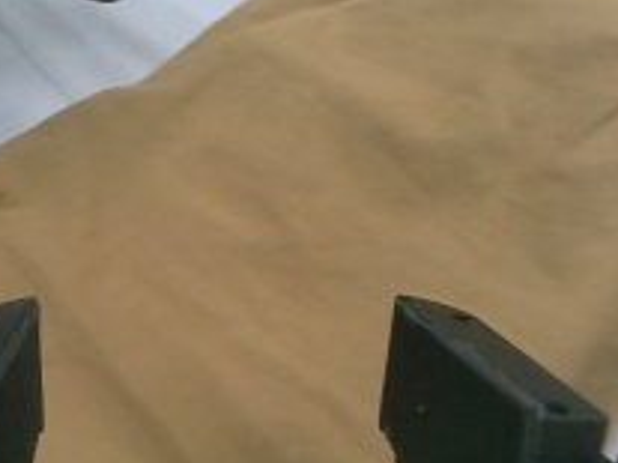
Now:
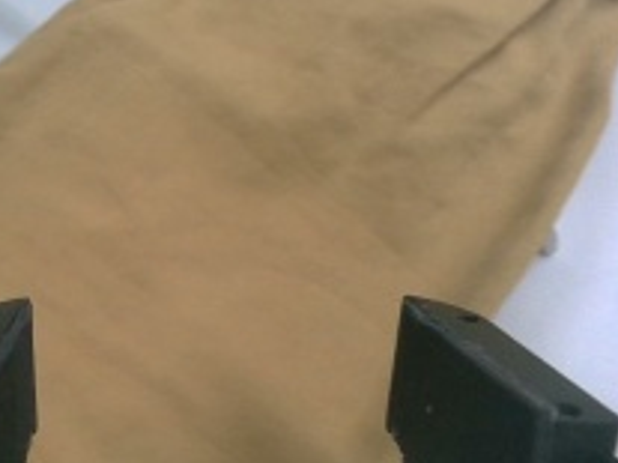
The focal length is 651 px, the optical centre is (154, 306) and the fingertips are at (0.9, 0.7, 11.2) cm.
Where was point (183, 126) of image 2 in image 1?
[338, 146]
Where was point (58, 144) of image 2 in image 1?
[213, 160]
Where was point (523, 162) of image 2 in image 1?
out of view
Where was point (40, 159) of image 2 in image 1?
[195, 173]
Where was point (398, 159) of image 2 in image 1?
[556, 185]
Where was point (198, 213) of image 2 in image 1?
[351, 231]
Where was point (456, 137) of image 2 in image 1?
out of view
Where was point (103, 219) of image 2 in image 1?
[257, 233]
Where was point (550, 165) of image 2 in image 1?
out of view
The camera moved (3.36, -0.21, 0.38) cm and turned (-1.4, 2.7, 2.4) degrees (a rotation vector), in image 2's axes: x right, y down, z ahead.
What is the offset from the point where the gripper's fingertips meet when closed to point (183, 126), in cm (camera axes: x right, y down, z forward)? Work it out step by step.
Match in image 1: (338, 146)
Lens distortion: small
Without the rotation = (338, 146) rotated by (1.4, -2.7, -2.4) degrees = (299, 124)
Shift in x = 299 - 183 = 116 px
Pixels from centre = 299 - 154 = 145 px
Depth = (focal length × move right - pixels from centre × move ahead) / shift = (651 × 3.36 - 145 × 0.38) / 116 = (2187.36 - 55.1) / 116 = 2132.26 / 116 = 18.4 cm
Right of the camera = (x - centre x) × depth / focal length = (183 - 154) × 18.4 / 651 = 0.8 cm
Down from the camera = (y - centre y) × depth / focal length = (126 - 306) × 18.4 / 651 = -5.1 cm
From the fingertips = (right, down, depth) - fingertips = (0.8, -5.1, 18.4) - (0.9, 0.7, 11.2) = (-0.1, -5.8, 7.2) cm
Would closing now pinch that exact spot? no
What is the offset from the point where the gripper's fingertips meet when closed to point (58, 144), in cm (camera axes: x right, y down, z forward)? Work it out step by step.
Match in image 1: (213, 160)
Lens distortion: small
Without the rotation = (213, 160) rotated by (1.4, -2.7, -2.4) degrees = (176, 142)
Shift in x = 176 - 58 = 118 px
Pixels from centre = 176 - 154 = 22 px
Depth = (focal length × move right - pixels from centre × move ahead) / shift = (651 × 3.36 - 22 × 0.38) / 118 = (2187.36 - 8.36) / 118 = 2179 / 118 = 18.5 cm
Right of the camera = (x - centre x) × depth / focal length = (58 - 154) × 18.5 / 651 = -2.7 cm
Down from the camera = (y - centre y) × depth / focal length = (144 - 306) × 18.5 / 651 = -4.6 cm
From the fingertips = (right, down, depth) - fingertips = (-2.7, -4.6, 18.5) - (0.9, 0.7, 11.2) = (-3.6, -5.3, 7.3) cm
Would closing now pinch that exact spot? no
